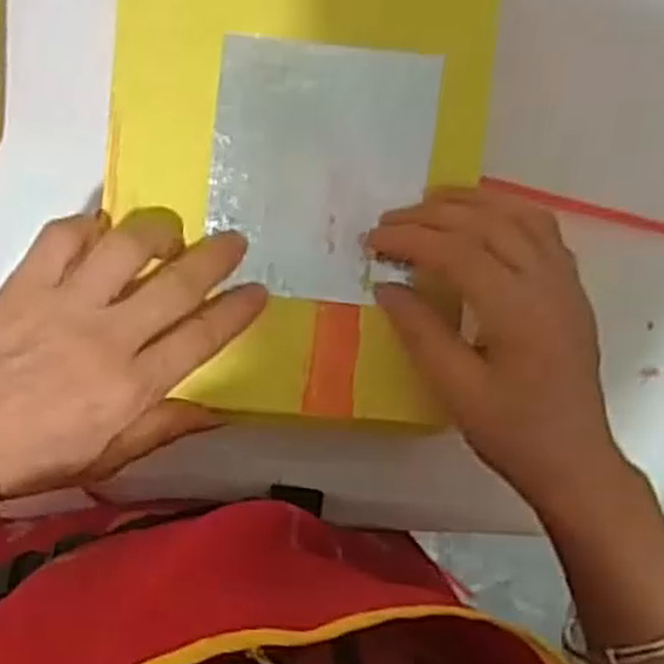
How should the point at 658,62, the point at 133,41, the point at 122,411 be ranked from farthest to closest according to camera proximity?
the point at 658,62
the point at 133,41
the point at 122,411

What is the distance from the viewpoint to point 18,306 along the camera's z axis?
0.326 meters

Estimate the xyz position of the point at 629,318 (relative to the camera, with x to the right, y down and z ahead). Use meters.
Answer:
(0.145, -0.006, 0.470)

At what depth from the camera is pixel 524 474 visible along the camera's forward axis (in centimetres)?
35.7

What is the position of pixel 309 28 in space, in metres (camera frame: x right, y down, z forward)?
(-0.011, -0.123, 0.374)

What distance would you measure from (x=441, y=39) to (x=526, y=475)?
0.582ft

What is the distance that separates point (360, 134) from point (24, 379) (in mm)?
171

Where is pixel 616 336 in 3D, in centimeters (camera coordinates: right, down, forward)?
(13.9, 0.3, 47.2)

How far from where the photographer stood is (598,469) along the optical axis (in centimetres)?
35.4

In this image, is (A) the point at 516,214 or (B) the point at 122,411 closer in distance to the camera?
(B) the point at 122,411

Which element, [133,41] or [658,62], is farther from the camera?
[658,62]

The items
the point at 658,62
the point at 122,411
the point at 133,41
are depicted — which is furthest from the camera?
the point at 658,62

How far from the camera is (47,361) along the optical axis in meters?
0.316

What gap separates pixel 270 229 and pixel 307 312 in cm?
3.8

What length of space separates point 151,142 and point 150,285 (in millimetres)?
70

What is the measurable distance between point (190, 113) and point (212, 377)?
0.109 meters

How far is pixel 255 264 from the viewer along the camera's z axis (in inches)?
14.97

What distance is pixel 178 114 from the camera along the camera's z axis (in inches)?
14.55

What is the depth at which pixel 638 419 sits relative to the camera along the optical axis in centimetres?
47.5

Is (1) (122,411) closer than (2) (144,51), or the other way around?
(1) (122,411)

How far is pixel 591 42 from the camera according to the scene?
461 mm

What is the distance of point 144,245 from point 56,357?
54 millimetres

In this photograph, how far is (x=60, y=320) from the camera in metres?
0.321
